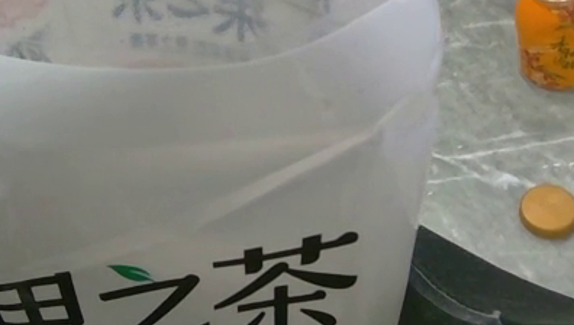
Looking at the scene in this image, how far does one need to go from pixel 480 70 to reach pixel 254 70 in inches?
22.25

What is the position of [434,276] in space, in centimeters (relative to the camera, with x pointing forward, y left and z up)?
(8.7, -1.9, -1.5)

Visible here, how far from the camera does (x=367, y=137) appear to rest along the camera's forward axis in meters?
0.069

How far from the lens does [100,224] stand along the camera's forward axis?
0.067 m

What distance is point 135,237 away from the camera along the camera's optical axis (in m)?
0.068

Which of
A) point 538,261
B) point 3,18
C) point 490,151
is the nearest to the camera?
point 3,18

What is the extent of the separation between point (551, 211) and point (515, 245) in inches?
1.46

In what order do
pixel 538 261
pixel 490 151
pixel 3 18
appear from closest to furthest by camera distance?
pixel 3 18, pixel 538 261, pixel 490 151

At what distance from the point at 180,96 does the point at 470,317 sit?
37mm

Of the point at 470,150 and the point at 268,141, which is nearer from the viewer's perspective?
the point at 268,141

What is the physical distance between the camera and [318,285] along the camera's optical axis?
0.076 metres

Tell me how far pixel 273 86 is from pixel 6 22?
2.7cm

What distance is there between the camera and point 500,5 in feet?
2.048

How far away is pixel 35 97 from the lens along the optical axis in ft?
0.194

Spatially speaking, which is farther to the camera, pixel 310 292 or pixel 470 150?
pixel 470 150

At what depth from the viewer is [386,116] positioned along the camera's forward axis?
6.9 centimetres

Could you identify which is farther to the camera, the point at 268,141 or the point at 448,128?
the point at 448,128

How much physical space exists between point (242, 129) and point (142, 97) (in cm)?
1.1

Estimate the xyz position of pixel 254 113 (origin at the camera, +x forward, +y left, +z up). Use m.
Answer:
(0.063, 0.003, 0.005)

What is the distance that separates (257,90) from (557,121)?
0.532 m

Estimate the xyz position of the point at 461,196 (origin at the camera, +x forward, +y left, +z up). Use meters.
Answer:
(0.534, -0.140, -0.026)

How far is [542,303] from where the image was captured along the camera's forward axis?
3.05 inches

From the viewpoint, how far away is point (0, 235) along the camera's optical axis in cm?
6.8
